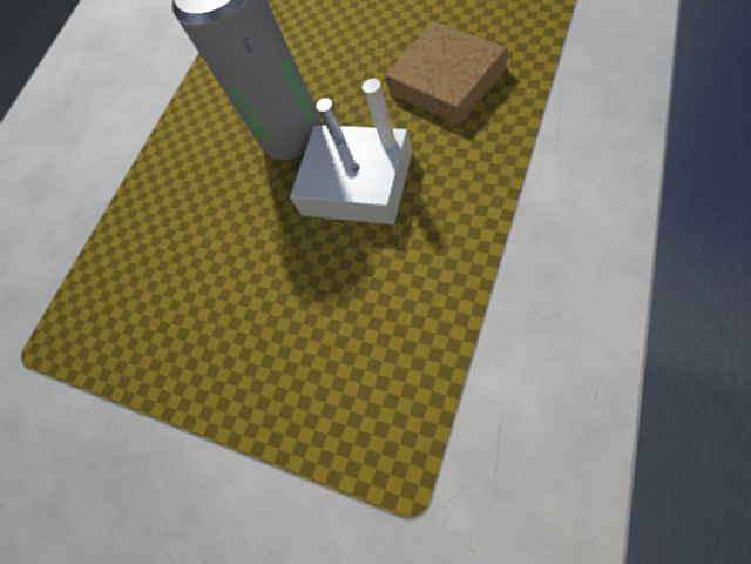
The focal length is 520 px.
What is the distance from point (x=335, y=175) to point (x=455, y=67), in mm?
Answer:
123 millimetres.
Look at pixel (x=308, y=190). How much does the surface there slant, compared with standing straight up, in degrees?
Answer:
90 deg.
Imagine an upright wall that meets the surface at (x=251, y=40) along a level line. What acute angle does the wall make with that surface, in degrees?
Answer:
0 deg.
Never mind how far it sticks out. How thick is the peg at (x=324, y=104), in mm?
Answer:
10 millimetres.
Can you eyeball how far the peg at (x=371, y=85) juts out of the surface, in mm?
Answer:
53 millimetres.
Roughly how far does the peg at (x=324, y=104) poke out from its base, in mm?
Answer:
35 millimetres.
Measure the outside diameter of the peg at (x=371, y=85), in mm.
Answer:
11 millimetres.
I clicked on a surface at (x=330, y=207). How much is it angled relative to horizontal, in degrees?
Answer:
90 deg.
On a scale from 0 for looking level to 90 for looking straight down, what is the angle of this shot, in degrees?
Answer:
63 deg.
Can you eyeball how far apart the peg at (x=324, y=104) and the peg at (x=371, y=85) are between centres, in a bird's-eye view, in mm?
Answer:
37 millimetres.
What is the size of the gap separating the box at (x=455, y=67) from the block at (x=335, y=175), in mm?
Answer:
36 millimetres.
